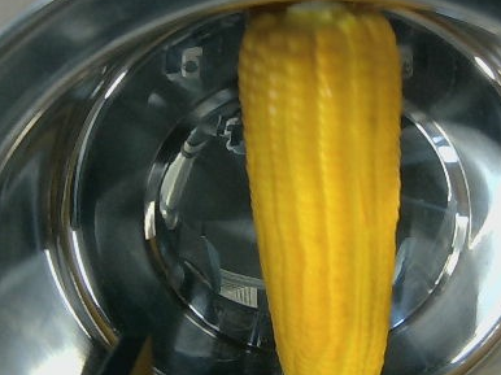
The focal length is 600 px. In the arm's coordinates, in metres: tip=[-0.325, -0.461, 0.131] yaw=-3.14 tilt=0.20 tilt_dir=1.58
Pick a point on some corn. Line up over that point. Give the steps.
Corn: pixel (319, 70)
Spot straight below the gripper: (322, 275)
Offset right in the image ≈ -0.002 m
Offset up in the image ≈ 0.069 m
Image right, in the arm's axes = (cos(yaw), sin(yaw)) = (cos(-3.14), sin(-3.14)) = (-1.000, -0.002)
Image up, in the arm's axes = (-sin(yaw), cos(yaw)) = (0.002, -1.000)
Move = offset right * image right + offset up * image up = -0.002 * (-1.000, -0.002) + 0.069 * (0.002, -1.000) = (0.002, -0.069) m
Target = tip + move = (-0.325, -0.461) + (0.002, -0.069) = (-0.323, -0.530) m
Length of the move = sqrt(0.002^2 + (-0.069)^2) = 0.069 m
Lined up already (within 0.02 m)? 0.069 >= 0.02, so no
